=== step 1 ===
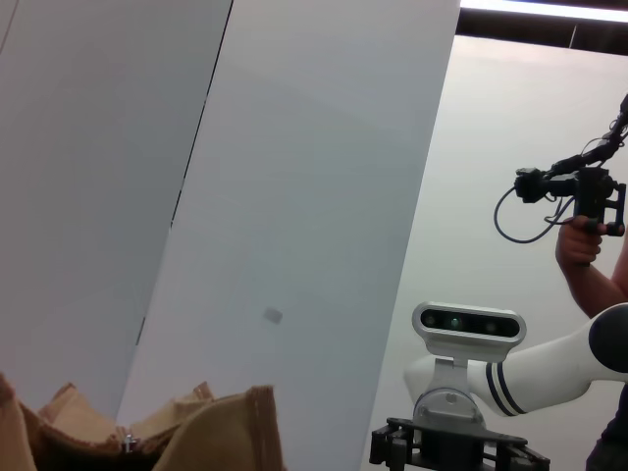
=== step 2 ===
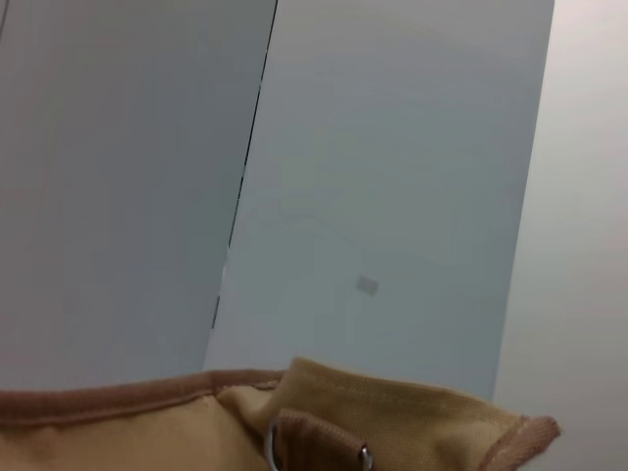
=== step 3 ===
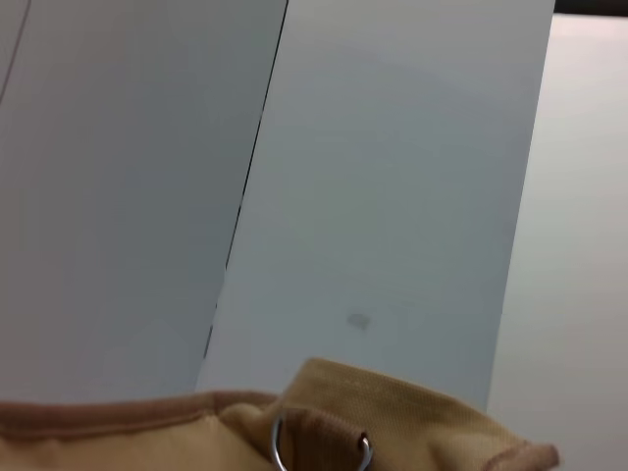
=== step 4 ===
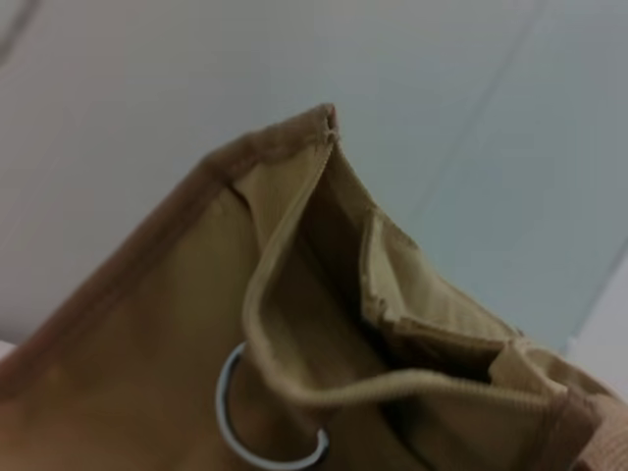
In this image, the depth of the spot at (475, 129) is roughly 64.3cm.
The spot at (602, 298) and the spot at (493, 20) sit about 48.2cm from each other.
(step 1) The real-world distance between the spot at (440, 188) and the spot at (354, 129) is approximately 157.2cm.
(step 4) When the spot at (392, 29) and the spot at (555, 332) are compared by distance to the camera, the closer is the spot at (392, 29).
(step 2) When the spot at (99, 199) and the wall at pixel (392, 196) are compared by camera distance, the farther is the wall at pixel (392, 196).
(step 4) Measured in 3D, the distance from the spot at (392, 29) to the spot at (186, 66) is 18.4cm.
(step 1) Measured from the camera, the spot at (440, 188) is 254.2cm away.
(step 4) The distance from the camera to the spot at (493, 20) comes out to 60.1cm.
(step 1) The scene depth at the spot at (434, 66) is 107.8cm.
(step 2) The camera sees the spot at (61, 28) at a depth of 49.4cm.
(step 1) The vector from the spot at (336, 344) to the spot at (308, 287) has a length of 10.7cm.
